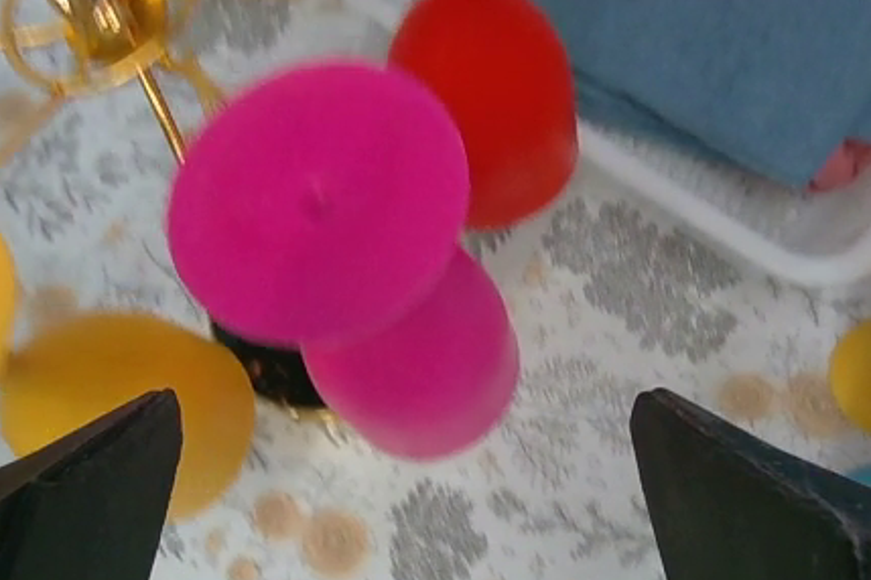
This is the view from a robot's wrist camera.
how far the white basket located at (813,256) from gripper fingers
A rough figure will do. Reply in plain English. approx 304 millimetres
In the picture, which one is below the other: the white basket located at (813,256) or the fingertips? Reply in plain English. In the picture, the fingertips are below the white basket located at (813,256).
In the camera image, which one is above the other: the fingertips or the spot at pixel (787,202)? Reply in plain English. In the camera image, the spot at pixel (787,202) is above the fingertips.
